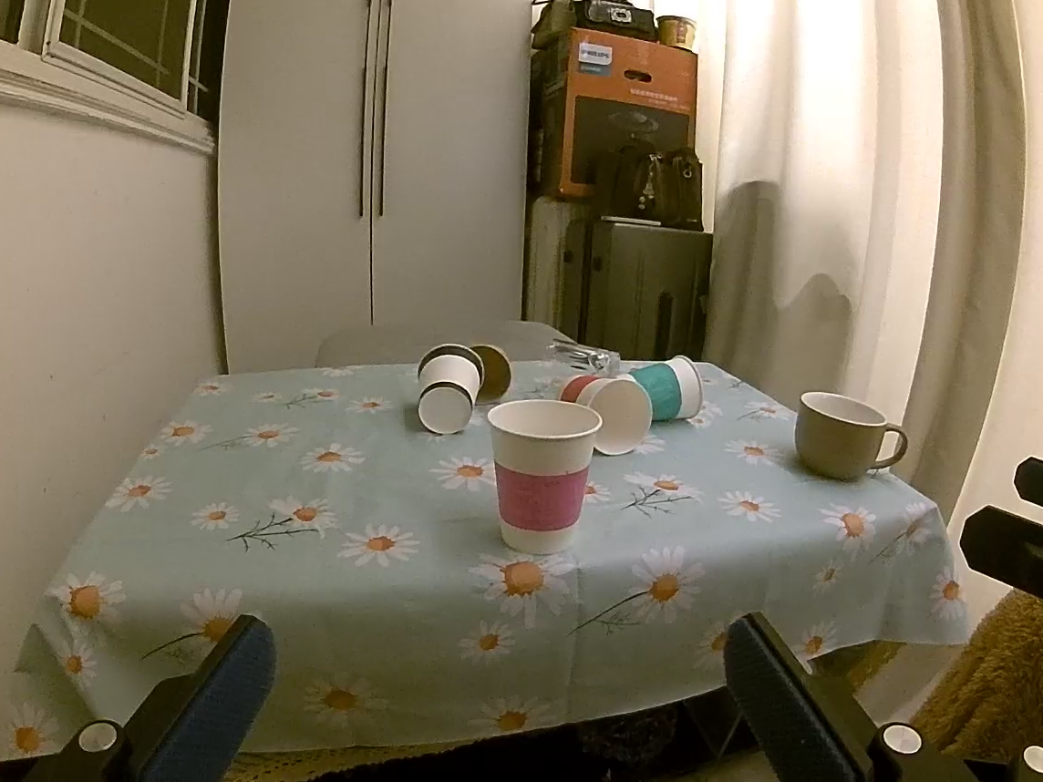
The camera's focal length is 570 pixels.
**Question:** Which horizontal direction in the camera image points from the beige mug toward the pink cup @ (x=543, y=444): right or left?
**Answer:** Left

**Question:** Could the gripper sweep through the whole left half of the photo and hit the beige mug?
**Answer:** No

